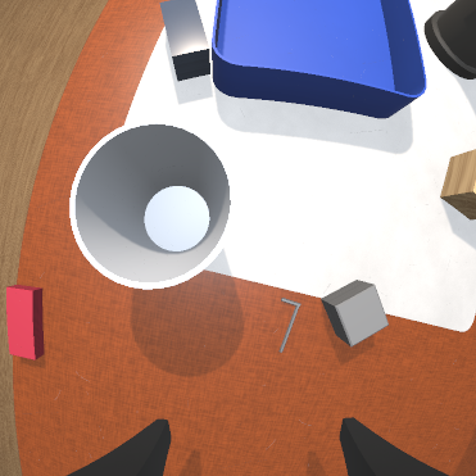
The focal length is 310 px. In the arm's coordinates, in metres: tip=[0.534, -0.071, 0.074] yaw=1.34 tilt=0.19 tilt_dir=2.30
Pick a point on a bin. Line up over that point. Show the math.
Bin: at (318, 39)
Spot straight below the gripper: (240, 359)
Offset right in the picture: about 0.075 m
Offset up in the picture: about 0.288 m
Picture right, in the arm's axes = (cos(yaw), sin(yaw)) = (cos(1.34), sin(1.34)) = (0.229, 0.973)
Picture up, in the arm's axes = (-sin(yaw), cos(yaw)) = (-0.973, 0.229)
Move = offset right * picture right + offset up * picture up = 0.075 * (0.229, 0.973) + 0.288 * (-0.973, 0.229) = (-0.263, 0.139) m
Goal = tip + move = (0.534, -0.071) + (-0.263, 0.139) = (0.271, 0.068) m
Distance to move = sqrt((-0.263)^2 + 0.139^2) = 0.297 m
Lined up already (within 0.02 m)? 0.297 >= 0.02, so no
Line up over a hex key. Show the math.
Hex key: at (291, 321)
Spot straight below the gripper: (240, 359)
Offset right in the picture: about 0.042 m
Offset up in the picture: about 0.031 m
Picture right, in the arm's axes = (cos(yaw), sin(yaw)) = (cos(1.34), sin(1.34)) = (0.229, 0.973)
Picture up, in the arm's axes = (-sin(yaw), cos(yaw)) = (-0.973, 0.229)
Move = offset right * picture right + offset up * picture up = 0.042 * (0.229, 0.973) + 0.031 * (-0.973, 0.229) = (-0.021, 0.048) m
Goal = tip + move = (0.534, -0.071) + (-0.021, 0.048) = (0.513, -0.023) m
Distance to move = sqrt((-0.021)^2 + 0.048^2) = 0.052 m
Lined up already (within 0.02 m)? 0.052 >= 0.02, so no
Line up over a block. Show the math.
Block: at (25, 321)
Spot straight below the gripper: (240, 359)
Offset right in the picture: about -0.182 m
Offset up in the picture: about 0.037 m
Picture right, in the arm's axes = (cos(yaw), sin(yaw)) = (cos(1.34), sin(1.34)) = (0.229, 0.973)
Picture up, in the arm's axes = (-sin(yaw), cos(yaw)) = (-0.973, 0.229)
Move = offset right * picture right + offset up * picture up = -0.182 * (0.229, 0.973) + 0.037 * (-0.973, 0.229) = (-0.078, -0.169) m
Goal = tip + move = (0.534, -0.071) + (-0.078, -0.169) = (0.456, -0.240) m
Distance to move = sqrt((-0.078)^2 + (-0.169)^2) = 0.186 m
Lined up already (within 0.02 m)? 0.186 >= 0.02, so no
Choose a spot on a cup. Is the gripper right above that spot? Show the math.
Cup: at (153, 203)
Spot straight below the gripper: (240, 359)
Offset right in the picture: about -0.066 m
Offset up in the picture: about 0.127 m
Picture right, in the arm's axes = (cos(yaw), sin(yaw)) = (cos(1.34), sin(1.34)) = (0.229, 0.973)
Picture up, in the arm's axes = (-sin(yaw), cos(yaw)) = (-0.973, 0.229)
Move = offset right * picture right + offset up * picture up = -0.066 * (0.229, 0.973) + 0.127 * (-0.973, 0.229) = (-0.139, -0.035) m
Goal = tip + move = (0.534, -0.071) + (-0.139, -0.035) = (0.395, -0.106) m
Distance to move = sqrt((-0.139)^2 + (-0.035)^2) = 0.143 m
Lined up (within 0.02 m)? 0.143 >= 0.02, so no
